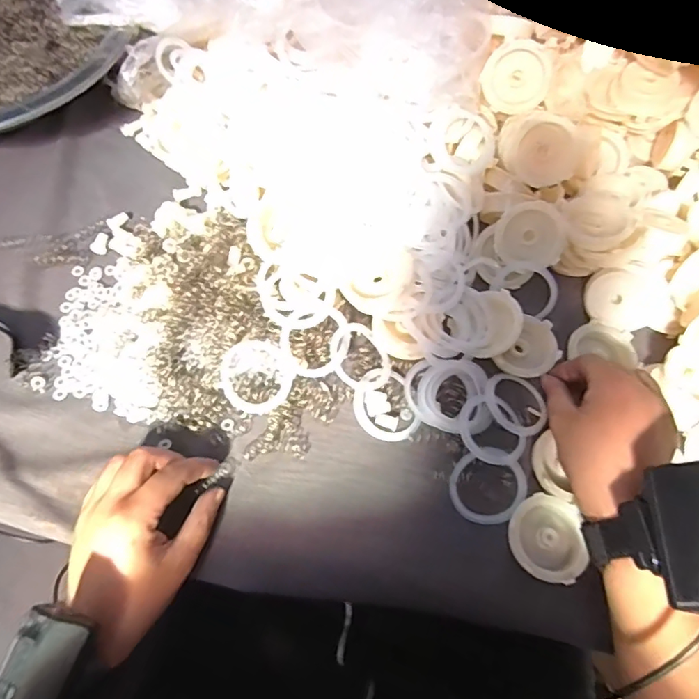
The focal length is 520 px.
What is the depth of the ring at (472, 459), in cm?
36.2
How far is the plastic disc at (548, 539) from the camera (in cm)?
35.0
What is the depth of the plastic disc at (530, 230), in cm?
41.7
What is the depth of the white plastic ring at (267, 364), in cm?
38.0
